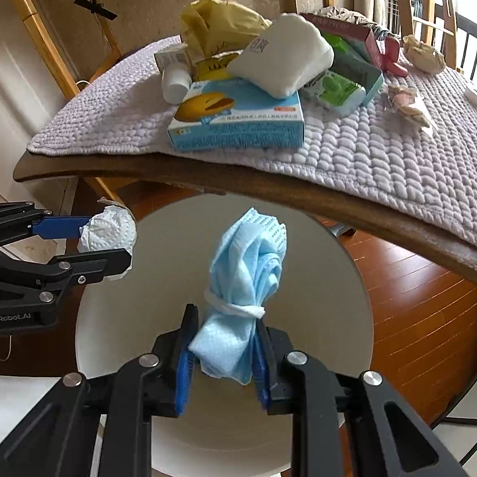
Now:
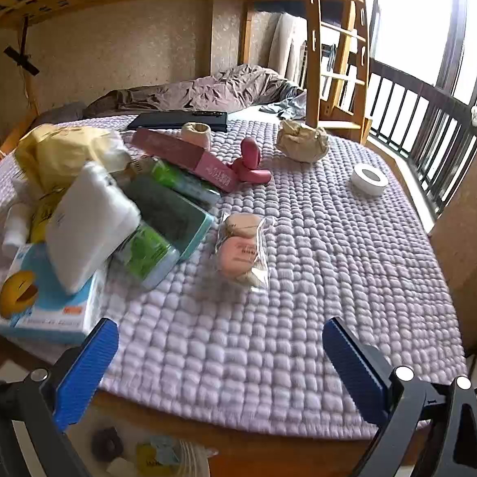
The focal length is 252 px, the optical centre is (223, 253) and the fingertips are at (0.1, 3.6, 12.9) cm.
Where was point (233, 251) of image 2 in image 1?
[406, 100]
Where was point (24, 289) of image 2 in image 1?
[214, 101]
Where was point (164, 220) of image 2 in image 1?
[345, 72]
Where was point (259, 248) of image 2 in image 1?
[421, 107]
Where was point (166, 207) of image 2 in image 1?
[342, 64]
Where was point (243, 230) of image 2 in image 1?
[407, 91]
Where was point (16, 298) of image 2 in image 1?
[204, 107]
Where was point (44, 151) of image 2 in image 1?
[220, 13]
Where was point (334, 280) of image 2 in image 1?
[474, 147]
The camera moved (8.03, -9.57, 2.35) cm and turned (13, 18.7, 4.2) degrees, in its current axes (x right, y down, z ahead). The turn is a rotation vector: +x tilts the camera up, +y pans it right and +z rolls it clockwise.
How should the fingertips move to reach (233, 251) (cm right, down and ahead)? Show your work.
In image 1: (406, 100)
Lens distortion: too large to triangulate
Depth: about 17.7 cm
Right of the camera = (x - centre x) * depth / focal length = (233 - 223) * 17.7 / 252 = 0.7 cm
Down from the camera = (y - centre y) * depth / focal length = (251 - 253) * 17.7 / 252 = -0.1 cm
From the fingertips = (right, down, depth) - fingertips = (0.7, -0.1, 17.7) - (0.1, 3.6, 12.9) = (0.6, -3.7, 4.8) cm
Between the fingers? no
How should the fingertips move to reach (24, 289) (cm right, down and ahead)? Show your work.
In image 1: (214, 101)
Lens distortion: too large to triangulate
Depth: about 14.3 cm
Right of the camera: about -14.8 cm
Down from the camera: about 2.7 cm
From the fingertips = (right, down, depth) - fingertips = (-14.8, 2.7, 14.3) - (0.1, 3.6, 12.9) = (-14.9, -0.9, 1.4) cm
Between the fingers? no
